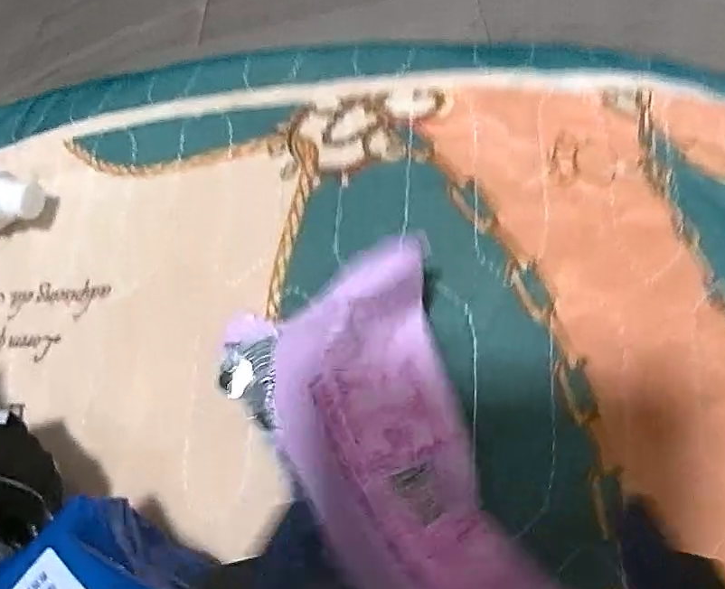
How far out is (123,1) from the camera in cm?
63.4

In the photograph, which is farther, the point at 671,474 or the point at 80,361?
the point at 80,361

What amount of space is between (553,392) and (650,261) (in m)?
0.04

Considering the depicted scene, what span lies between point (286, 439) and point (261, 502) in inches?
1.37

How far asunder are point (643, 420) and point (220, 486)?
108mm

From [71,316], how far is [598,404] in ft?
0.52

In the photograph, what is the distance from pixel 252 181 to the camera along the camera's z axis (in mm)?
166

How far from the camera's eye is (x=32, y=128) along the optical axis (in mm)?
196

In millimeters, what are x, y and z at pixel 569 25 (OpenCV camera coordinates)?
(188, -271, 474)

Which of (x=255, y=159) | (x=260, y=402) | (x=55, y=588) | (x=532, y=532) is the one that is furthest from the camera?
(x=255, y=159)

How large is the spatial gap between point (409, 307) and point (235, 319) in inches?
2.05

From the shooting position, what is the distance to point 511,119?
153mm

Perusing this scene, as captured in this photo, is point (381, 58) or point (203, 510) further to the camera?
point (381, 58)

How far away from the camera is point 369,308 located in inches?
4.82

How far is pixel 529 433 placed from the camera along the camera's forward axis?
124 mm

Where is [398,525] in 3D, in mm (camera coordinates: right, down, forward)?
(6, 47, 106)

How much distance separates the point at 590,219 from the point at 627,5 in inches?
19.25

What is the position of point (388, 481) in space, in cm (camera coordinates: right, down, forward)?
(0.5, 3.8, 10.9)

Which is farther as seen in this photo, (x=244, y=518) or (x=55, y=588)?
(x=244, y=518)

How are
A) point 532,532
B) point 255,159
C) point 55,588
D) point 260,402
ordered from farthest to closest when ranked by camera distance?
point 255,159 > point 260,402 > point 532,532 > point 55,588

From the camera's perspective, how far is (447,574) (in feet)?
0.34

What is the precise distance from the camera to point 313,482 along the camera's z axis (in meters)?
0.10

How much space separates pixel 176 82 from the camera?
0.19 m
